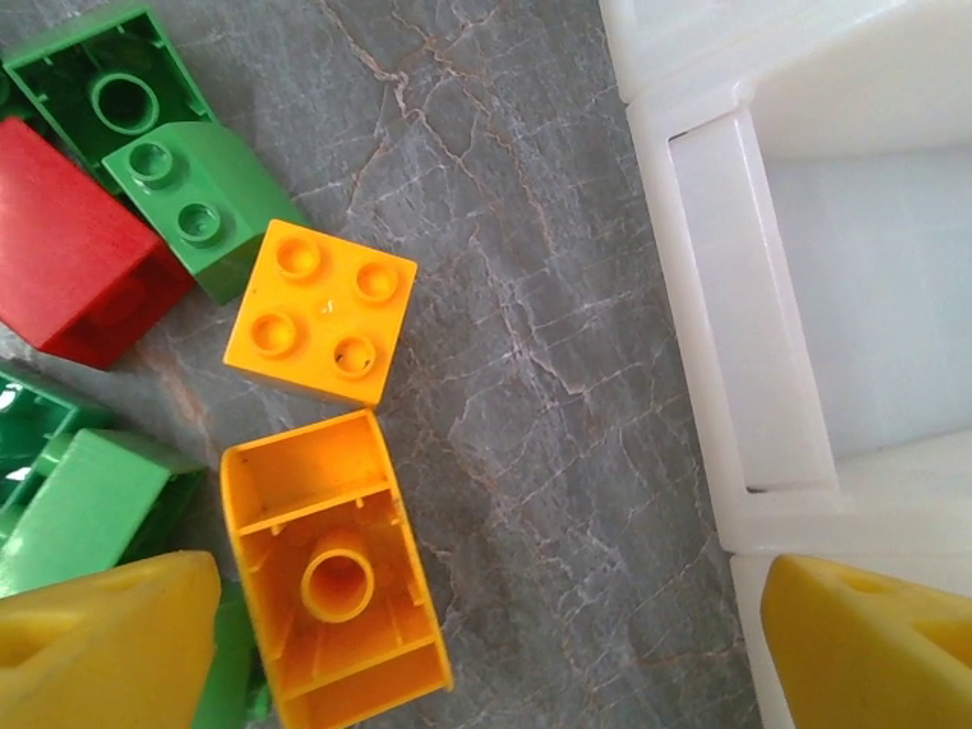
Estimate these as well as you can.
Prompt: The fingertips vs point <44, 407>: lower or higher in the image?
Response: lower

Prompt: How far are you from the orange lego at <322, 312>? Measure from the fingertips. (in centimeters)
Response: 6.3

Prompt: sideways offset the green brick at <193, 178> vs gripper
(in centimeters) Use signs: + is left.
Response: +6.5

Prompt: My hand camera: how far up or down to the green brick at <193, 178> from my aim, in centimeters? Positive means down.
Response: -5.2

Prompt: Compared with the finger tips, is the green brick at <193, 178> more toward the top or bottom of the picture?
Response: top

